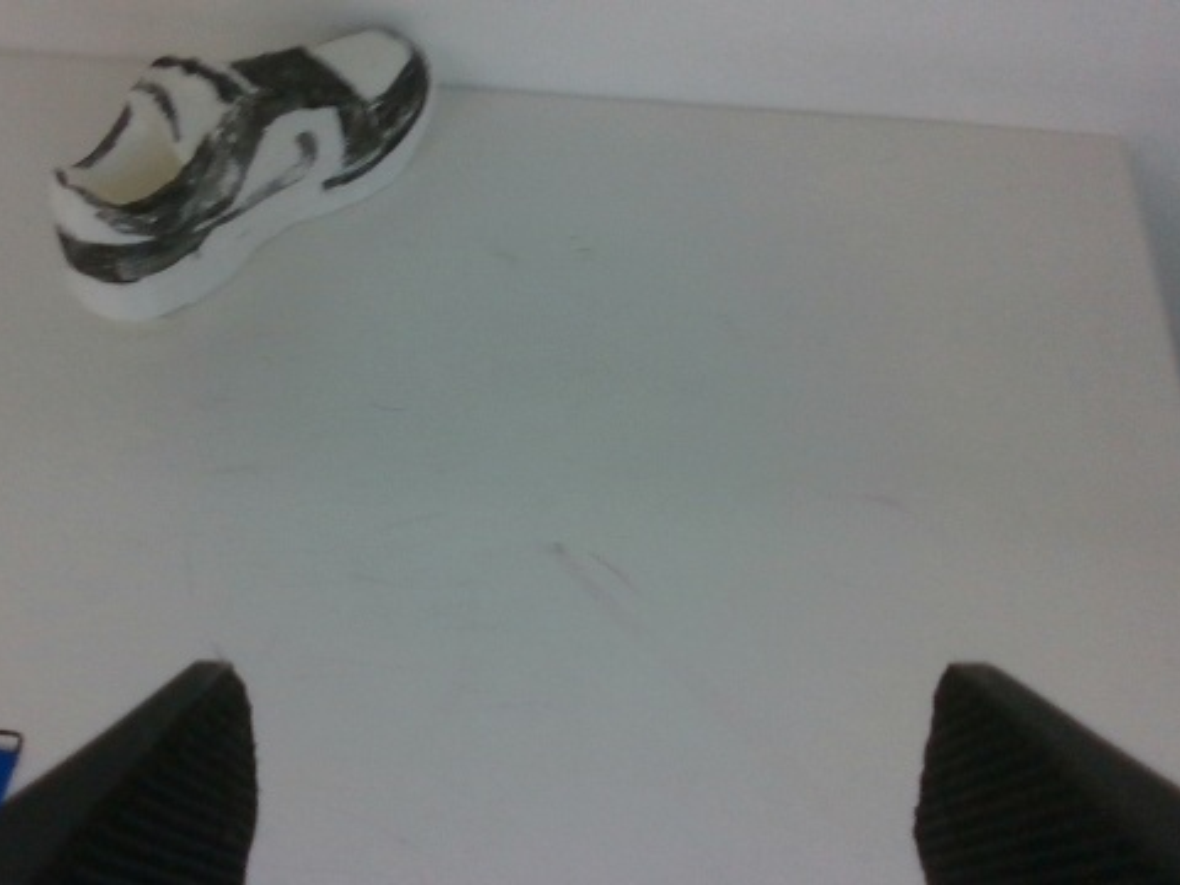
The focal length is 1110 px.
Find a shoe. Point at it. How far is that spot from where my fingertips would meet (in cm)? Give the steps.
Where the fingertips would meet: at (592, 737), depth ≈ 11.9 cm
Shoe: at (261, 138), depth ≈ 40.9 cm
Ahead = object depth - fingertip depth = 40.9 - 11.9 = 29.0 cm
Right of the fingertips ≈ -10.5 cm
Down from the fingertips ≈ -14.2 cm
Straight-line distance = sqrt(ahead^2 + right^2 + down^2) = sqrt(29.0^2 + (-10.5)^2 + (-14.2)^2) = 34.0 cm
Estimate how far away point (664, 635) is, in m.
0.37
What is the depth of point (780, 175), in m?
0.48
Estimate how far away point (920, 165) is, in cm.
48.2
